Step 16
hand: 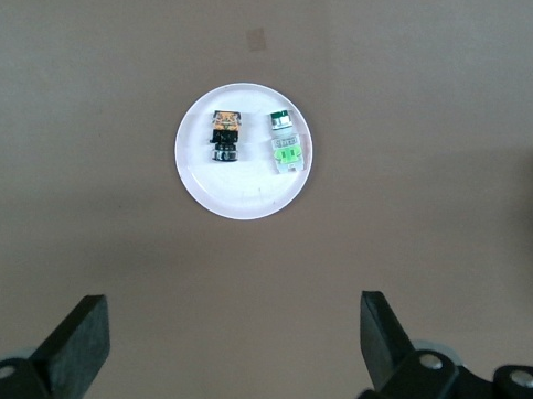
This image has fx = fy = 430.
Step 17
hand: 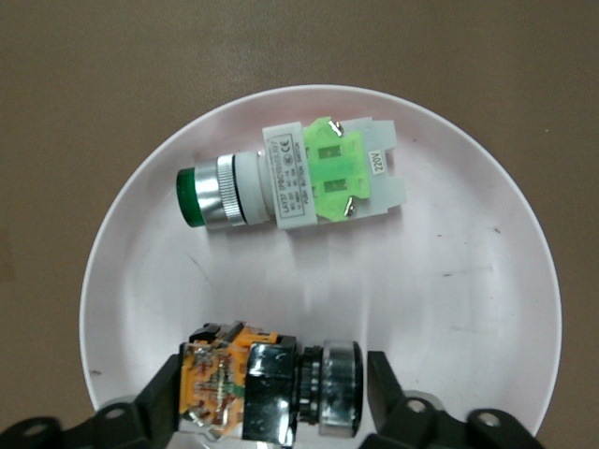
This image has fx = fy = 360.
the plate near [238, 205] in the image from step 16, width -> Looks like 18.7 centimeters.
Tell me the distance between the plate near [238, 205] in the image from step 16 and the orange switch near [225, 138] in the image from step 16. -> About 9.8 centimeters.
